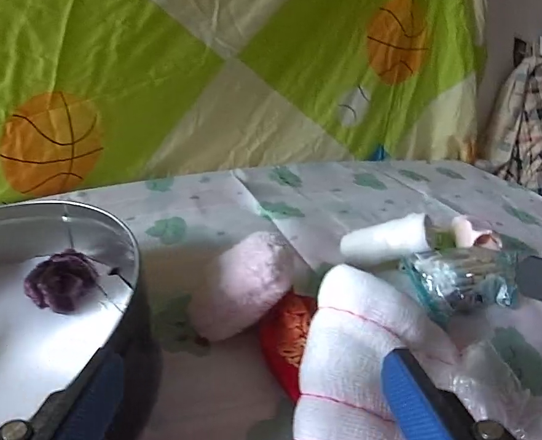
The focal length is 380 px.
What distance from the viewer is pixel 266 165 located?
0.58 metres

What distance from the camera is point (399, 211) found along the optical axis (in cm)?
44.2

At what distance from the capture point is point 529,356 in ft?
0.70

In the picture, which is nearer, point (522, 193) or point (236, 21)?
point (236, 21)

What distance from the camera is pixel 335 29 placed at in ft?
1.72

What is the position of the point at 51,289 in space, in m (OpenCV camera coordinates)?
(-0.154, 0.046, 0.228)

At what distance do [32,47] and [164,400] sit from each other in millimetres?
419

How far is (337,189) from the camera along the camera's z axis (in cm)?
50.4

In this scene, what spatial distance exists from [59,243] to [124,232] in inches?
4.28

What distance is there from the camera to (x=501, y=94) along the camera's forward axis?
26.83 inches

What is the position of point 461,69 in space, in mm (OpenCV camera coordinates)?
(349, -281, 585)

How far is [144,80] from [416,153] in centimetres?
49.2

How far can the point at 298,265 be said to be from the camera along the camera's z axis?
324 millimetres

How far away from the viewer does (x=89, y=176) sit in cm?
47.2

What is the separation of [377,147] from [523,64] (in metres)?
0.43

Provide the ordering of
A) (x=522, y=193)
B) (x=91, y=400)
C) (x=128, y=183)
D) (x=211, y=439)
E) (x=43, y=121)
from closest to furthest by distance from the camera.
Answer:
(x=91, y=400) → (x=211, y=439) → (x=43, y=121) → (x=128, y=183) → (x=522, y=193)

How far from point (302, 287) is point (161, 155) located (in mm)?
313

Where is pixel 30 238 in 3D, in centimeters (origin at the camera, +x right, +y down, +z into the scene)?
(-21.6, 1.3, 28.8)

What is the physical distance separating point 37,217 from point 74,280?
0.09 m

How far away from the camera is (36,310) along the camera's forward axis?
0.24 meters

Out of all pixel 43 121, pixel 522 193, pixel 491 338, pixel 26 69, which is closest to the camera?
pixel 491 338

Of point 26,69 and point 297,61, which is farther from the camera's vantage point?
point 297,61

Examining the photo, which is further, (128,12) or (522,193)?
(522,193)
